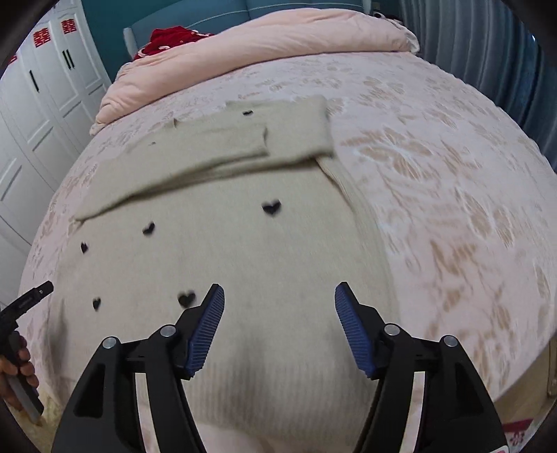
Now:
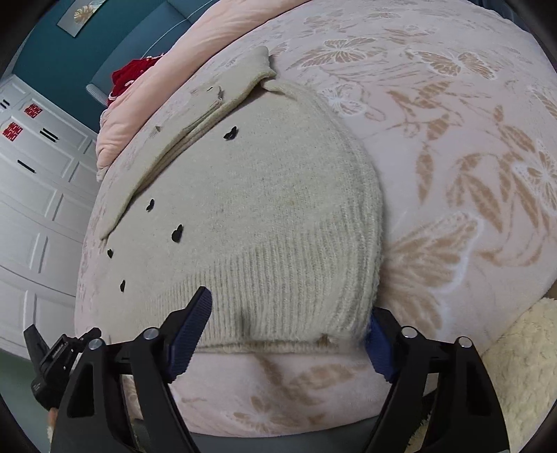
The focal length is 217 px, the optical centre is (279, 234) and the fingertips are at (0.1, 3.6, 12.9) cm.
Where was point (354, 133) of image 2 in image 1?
[392, 279]
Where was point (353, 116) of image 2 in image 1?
[395, 256]
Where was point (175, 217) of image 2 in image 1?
[184, 274]
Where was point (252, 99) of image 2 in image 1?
[301, 169]
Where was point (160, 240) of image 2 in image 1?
[160, 290]
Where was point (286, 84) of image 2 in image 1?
[343, 176]
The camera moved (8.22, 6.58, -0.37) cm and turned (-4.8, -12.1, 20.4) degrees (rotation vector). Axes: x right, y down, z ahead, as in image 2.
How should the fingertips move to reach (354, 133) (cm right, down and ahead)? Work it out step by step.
Match in image 1: (392, 279)
Lens distortion: too large to triangulate
Depth by eye ≈ 15.6 cm
Right of the camera ≈ 6.1 cm
Down from the camera ≈ -8.2 cm
From the fingertips = (right, down, depth) - fingertips = (6.1, -8.2, 15.6) - (0.1, 3.6, 12.9) = (6.0, -11.8, 2.7) cm
Between the fingers? no
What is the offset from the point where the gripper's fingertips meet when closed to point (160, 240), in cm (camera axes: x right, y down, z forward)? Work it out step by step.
Match in image 1: (160, 290)
Lens distortion: noticeable, but triangulation still works here
With the camera's turn undone = (160, 290) rotated by (4.8, 12.1, -20.4) degrees = (236, 294)
Parallax in x = 236 - 160 = 76 px
Pixels from centre = 236 - 279 = -43 px
Depth = (focal length × move right - pixels from centre × move ahead) / parallax = (217 × 8.22 - (-43) × (-0.37)) / 76 = (1783.74 - 15.91) / 76 = 1767.83 / 76 = 23.3 cm
Right of the camera ≈ -14.4 cm
Down from the camera ≈ 0.8 cm
From the fingertips = (right, down, depth) - fingertips = (-14.4, 0.8, 23.3) - (0.1, 3.6, 12.9) = (-14.5, -2.8, 10.4) cm
Between the fingers? no
